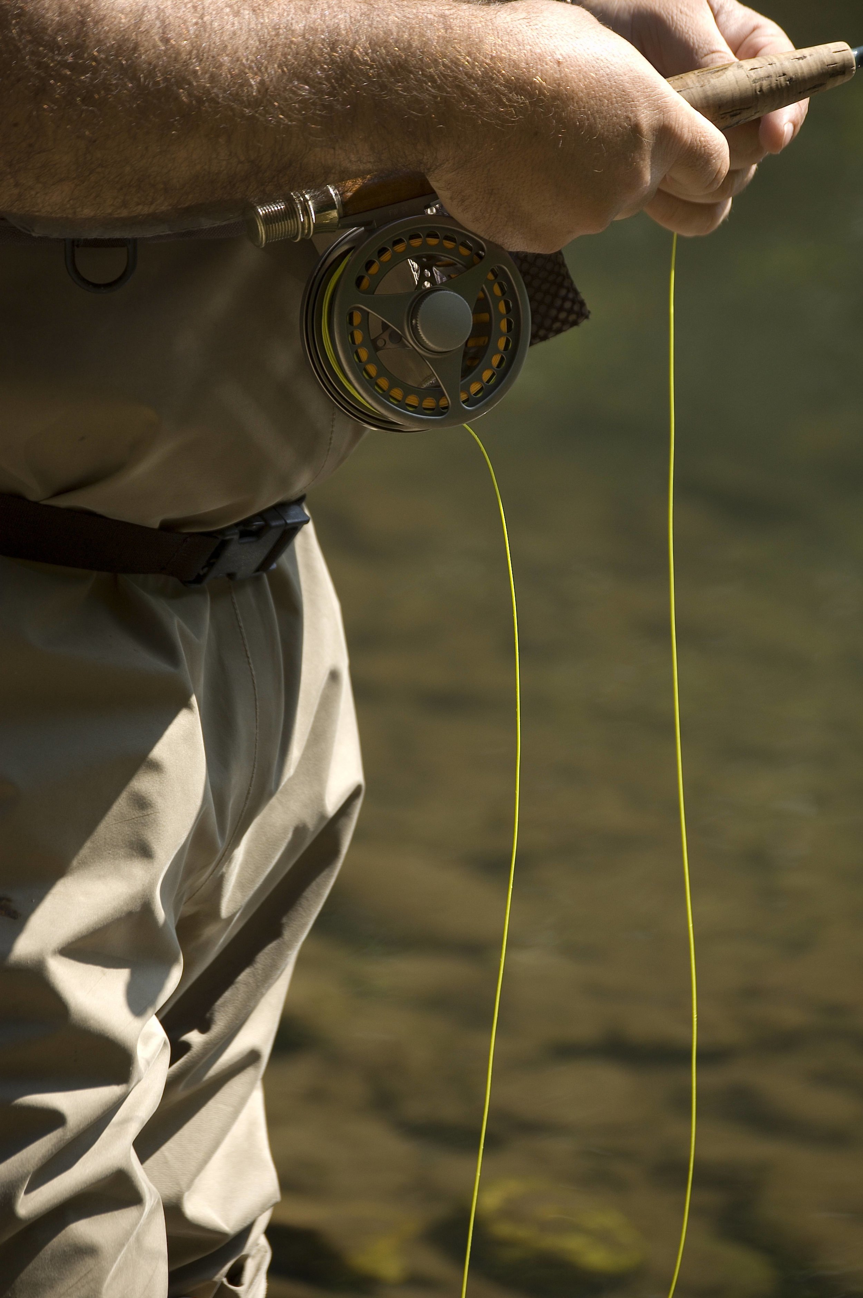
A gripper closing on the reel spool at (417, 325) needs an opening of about 87 millimeters.
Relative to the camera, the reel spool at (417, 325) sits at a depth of 780 millimeters.
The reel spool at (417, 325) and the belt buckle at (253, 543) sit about 124 millimeters from each other.
